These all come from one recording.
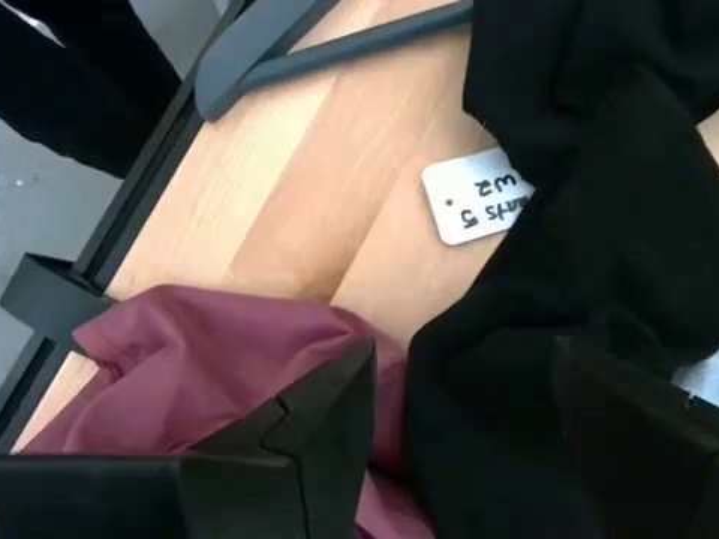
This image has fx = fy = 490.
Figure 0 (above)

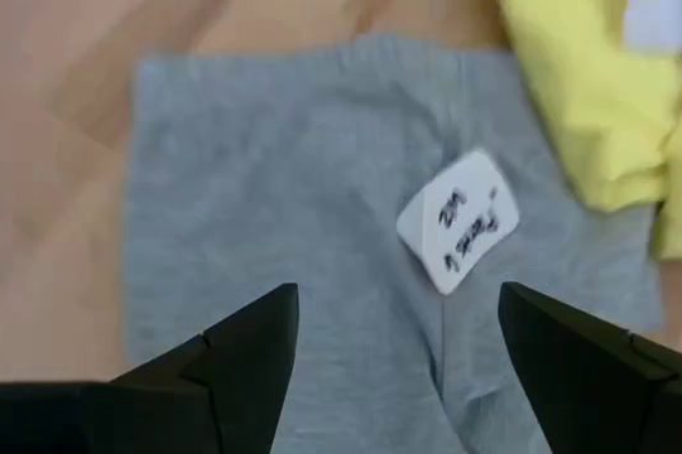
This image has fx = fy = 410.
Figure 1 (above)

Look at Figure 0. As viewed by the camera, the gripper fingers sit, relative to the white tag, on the left.
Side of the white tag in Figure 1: right.
